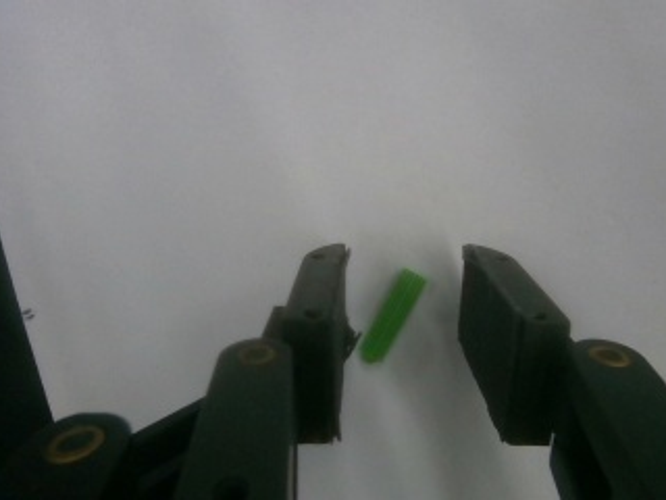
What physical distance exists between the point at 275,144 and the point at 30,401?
97 millimetres

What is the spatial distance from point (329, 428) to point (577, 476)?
3.6 centimetres

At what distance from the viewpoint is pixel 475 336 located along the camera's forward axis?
0.084 metres

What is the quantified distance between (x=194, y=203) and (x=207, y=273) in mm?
19

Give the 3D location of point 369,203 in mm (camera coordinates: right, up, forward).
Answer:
(10, 12, 119)

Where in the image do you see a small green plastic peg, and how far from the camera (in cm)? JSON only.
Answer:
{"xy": [392, 315], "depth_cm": 11.4}

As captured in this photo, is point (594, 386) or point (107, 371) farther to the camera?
point (107, 371)

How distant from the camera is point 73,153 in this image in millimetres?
130

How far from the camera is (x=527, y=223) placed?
0.374 feet

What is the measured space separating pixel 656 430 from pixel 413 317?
67 mm

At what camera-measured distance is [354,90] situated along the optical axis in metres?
0.121

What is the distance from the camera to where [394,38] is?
121mm

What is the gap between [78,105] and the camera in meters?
0.130

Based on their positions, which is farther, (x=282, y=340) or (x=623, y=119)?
(x=623, y=119)

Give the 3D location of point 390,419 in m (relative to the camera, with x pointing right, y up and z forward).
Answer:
(0.015, -0.044, 0.115)

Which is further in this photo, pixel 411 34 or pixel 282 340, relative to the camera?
pixel 411 34

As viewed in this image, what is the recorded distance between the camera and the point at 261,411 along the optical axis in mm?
55

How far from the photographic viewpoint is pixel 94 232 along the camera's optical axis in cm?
12.8
